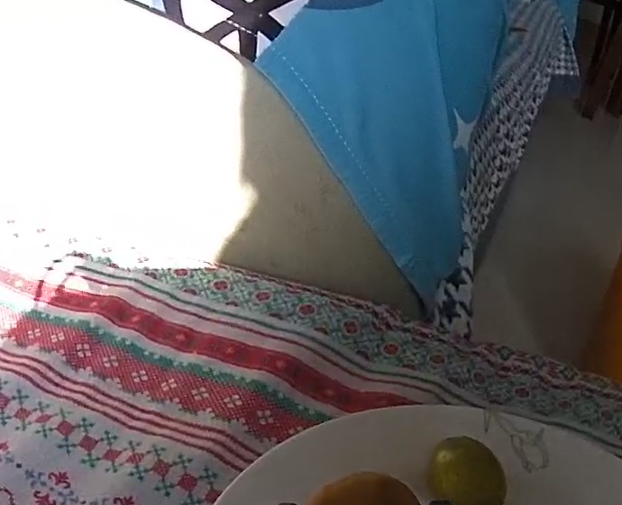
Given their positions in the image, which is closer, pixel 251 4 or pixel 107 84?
pixel 251 4

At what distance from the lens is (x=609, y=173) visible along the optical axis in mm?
1713

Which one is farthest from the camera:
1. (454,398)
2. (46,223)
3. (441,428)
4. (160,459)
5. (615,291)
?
(615,291)

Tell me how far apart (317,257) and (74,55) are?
17.0 cm

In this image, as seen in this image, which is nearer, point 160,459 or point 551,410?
point 160,459

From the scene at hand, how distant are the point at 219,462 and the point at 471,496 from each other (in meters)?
0.094

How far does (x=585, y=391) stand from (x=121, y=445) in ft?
0.711

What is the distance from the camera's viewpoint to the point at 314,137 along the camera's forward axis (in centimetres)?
30.3

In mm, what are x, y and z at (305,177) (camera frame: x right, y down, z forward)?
(-3, -36, 319)

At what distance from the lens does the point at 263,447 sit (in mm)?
255

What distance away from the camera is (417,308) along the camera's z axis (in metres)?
0.350

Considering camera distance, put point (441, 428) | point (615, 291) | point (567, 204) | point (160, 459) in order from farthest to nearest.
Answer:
point (567, 204)
point (615, 291)
point (441, 428)
point (160, 459)

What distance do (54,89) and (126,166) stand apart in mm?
62

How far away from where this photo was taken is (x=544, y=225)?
4.287 feet

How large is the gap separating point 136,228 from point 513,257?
0.912 m

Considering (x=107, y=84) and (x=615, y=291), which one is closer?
(x=107, y=84)

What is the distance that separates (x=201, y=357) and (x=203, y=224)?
87 mm

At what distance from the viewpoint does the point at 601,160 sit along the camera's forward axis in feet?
5.822

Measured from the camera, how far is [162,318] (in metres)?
0.306

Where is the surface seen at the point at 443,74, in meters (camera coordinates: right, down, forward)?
(0.056, -0.079, 0.285)

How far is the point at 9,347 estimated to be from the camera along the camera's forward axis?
277 millimetres

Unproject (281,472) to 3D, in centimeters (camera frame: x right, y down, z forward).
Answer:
(-1.1, 7.7, 23.0)

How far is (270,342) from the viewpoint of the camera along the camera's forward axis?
29.7 centimetres
